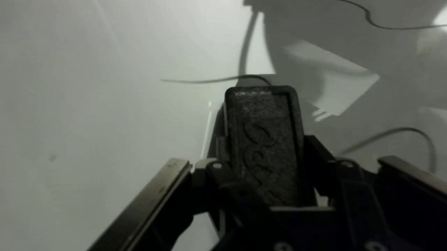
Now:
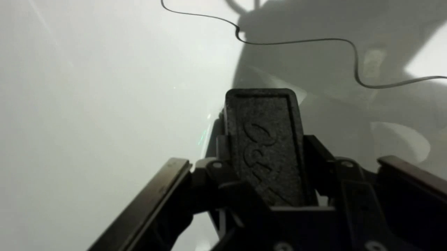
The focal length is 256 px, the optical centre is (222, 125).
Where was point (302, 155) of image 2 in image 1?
on the gripper
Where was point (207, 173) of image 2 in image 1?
on the gripper
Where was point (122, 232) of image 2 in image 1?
on the gripper
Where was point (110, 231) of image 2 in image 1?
on the gripper
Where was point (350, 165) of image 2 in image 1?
on the gripper
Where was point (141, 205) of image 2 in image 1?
on the gripper
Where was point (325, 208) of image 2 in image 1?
on the gripper
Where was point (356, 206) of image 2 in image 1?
on the gripper
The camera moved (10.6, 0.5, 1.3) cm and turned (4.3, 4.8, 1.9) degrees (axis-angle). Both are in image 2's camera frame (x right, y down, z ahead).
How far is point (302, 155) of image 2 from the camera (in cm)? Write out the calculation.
Match in image 1: it moves with the camera, so can't triangulate
Estimated depth ~ 14.6 cm
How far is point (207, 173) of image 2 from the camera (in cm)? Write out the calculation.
Match in image 1: it moves with the camera, so can't triangulate
Estimated depth ~ 11.9 cm
